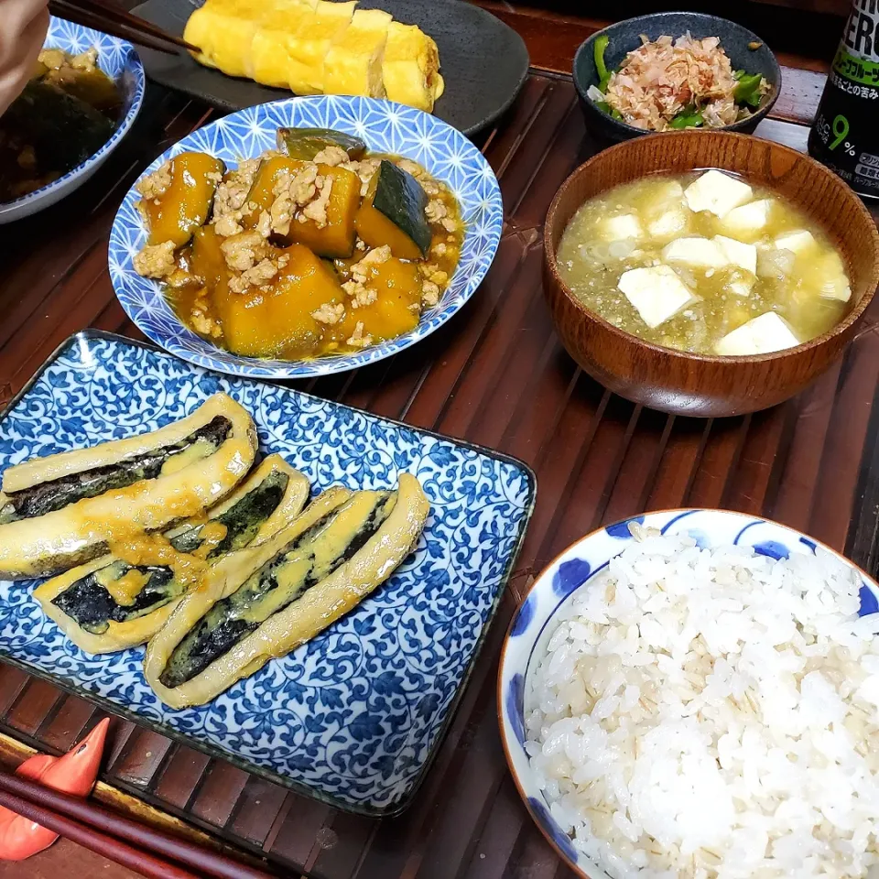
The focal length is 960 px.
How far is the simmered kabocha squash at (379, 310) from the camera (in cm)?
44.2
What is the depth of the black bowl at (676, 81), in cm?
52.0
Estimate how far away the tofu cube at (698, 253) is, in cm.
41.6
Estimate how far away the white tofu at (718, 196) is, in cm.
42.4
